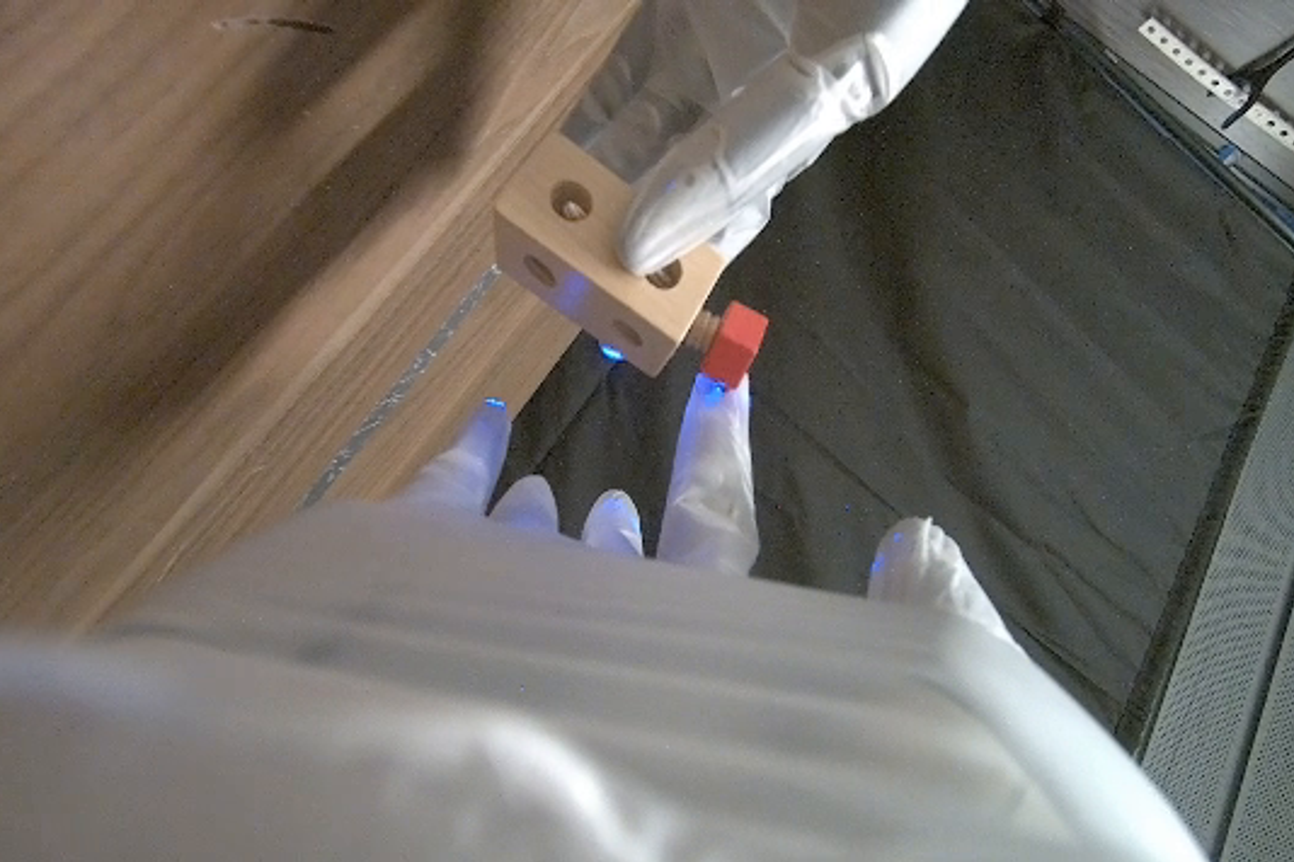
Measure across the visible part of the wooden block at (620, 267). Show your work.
Actual size ≈ 5.2 cm
Endpoints: (508, 186), (692, 319)
Apparent size = √((692 − 508)² + (319 − 186)²) = 227 px
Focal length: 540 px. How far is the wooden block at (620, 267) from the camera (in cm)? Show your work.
Depth = focal length × actual size ÷ apparent size = 540 × 5.2 ÷ 227 = 12.4 cm
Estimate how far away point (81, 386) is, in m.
0.161
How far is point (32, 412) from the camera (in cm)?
15.3
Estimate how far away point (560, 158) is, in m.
0.126
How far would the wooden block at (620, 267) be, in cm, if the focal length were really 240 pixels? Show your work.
Depth = focal length × actual size ÷ apparent size = 240 × 5.2 ÷ 227 = 5.5 cm
